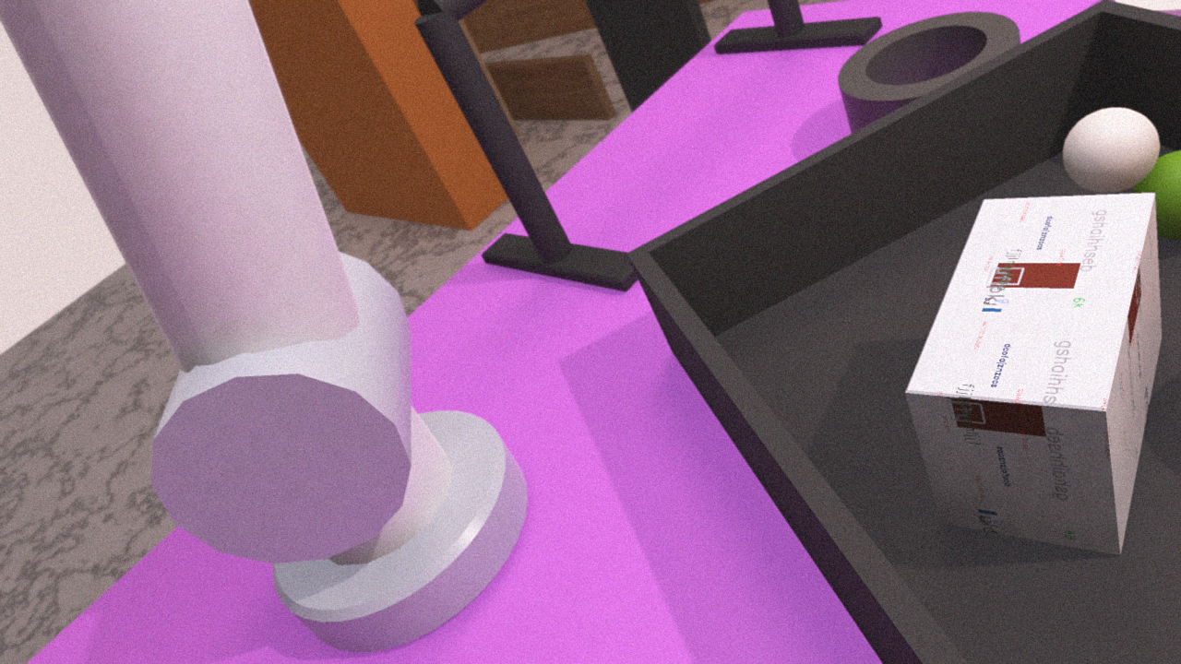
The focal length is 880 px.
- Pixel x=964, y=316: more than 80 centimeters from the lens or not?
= no
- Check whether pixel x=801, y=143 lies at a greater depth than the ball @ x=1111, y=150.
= yes
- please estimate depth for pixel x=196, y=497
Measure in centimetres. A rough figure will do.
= 38
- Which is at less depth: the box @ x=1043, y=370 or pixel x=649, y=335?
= box @ x=1043, y=370
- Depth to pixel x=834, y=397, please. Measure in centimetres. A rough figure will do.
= 44
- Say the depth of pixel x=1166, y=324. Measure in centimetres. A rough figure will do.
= 40
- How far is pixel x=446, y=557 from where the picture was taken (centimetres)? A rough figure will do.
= 42
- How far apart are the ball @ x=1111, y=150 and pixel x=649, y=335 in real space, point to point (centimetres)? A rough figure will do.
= 26
